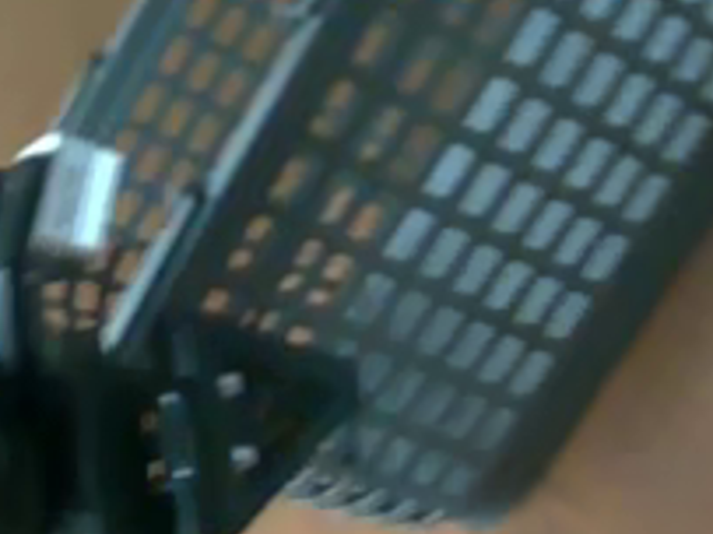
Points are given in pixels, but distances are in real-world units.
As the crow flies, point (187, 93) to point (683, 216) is 31.2 centimetres.
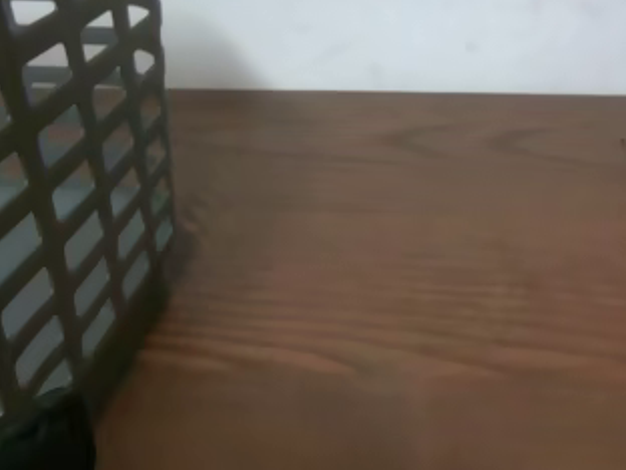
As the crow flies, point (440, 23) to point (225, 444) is 41.3 centimetres.
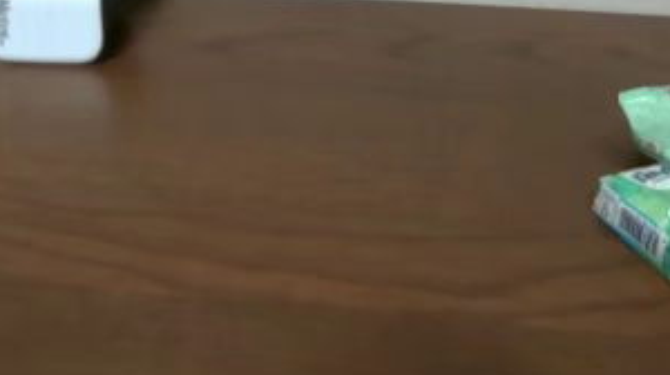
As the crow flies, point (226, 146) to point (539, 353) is 20.9 centimetres.
